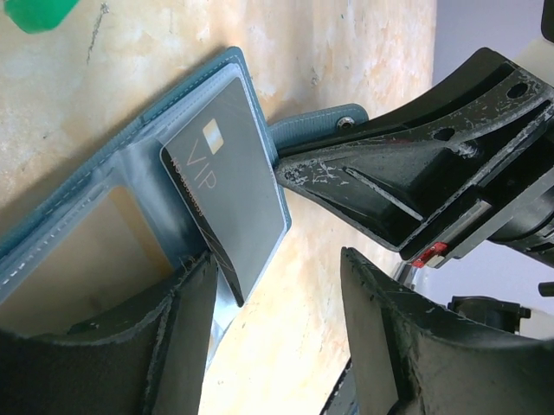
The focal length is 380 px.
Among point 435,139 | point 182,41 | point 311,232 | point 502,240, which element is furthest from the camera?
point 311,232

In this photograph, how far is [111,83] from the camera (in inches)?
4.34

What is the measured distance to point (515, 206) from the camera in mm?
170

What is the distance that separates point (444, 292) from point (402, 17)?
60.4 centimetres

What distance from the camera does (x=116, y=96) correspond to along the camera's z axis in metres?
0.112

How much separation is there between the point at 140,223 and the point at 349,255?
0.074 metres

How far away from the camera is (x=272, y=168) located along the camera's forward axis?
17.9cm

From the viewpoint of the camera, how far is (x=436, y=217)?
186 millimetres

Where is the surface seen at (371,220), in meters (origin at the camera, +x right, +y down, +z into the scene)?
(0.051, 0.007, 0.202)

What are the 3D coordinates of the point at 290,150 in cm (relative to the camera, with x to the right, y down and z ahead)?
(0.7, -2.8, 18.2)

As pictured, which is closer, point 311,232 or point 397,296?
point 397,296

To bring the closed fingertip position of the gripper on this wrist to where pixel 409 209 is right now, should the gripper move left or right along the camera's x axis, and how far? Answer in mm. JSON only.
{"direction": "right", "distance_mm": 66}

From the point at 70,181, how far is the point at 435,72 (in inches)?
26.09

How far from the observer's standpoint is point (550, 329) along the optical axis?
1.282ft

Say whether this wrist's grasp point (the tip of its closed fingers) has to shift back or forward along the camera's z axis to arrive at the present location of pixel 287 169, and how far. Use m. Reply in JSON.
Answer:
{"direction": "forward", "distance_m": 0.030}

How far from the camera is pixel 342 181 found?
0.609ft

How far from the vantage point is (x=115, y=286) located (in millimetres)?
120

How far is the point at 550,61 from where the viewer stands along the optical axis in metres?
0.176

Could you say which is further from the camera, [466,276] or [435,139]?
[466,276]

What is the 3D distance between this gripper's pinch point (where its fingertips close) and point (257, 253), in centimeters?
2.6

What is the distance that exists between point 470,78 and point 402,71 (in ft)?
0.863

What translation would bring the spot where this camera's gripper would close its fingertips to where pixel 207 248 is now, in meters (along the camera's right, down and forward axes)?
(-0.028, -0.003, 0.002)

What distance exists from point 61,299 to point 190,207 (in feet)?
0.160

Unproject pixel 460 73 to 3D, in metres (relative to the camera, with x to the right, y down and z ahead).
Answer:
(0.090, -0.066, 0.181)

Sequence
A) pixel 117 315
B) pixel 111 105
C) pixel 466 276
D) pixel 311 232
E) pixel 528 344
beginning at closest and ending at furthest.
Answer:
pixel 528 344 → pixel 117 315 → pixel 111 105 → pixel 311 232 → pixel 466 276

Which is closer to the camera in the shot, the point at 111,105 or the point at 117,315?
the point at 117,315

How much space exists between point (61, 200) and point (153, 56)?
5.5 centimetres
